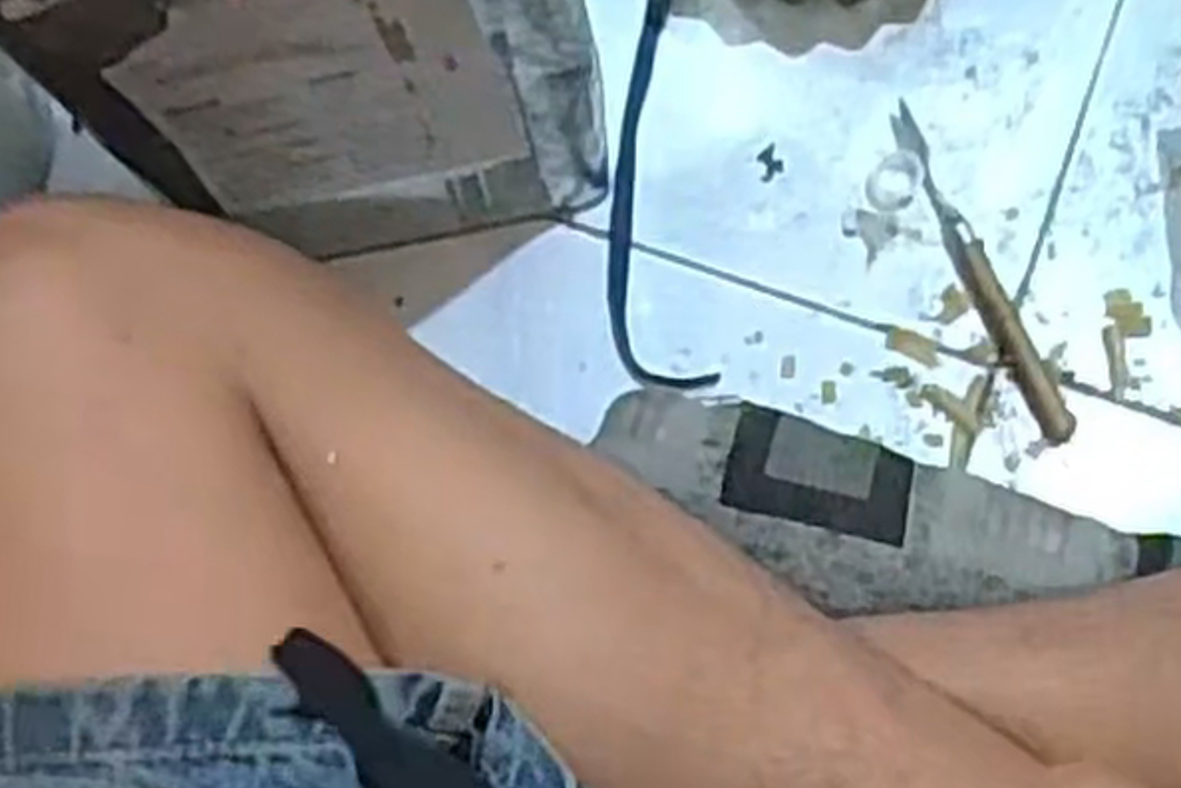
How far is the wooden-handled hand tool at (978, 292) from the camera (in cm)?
56.4
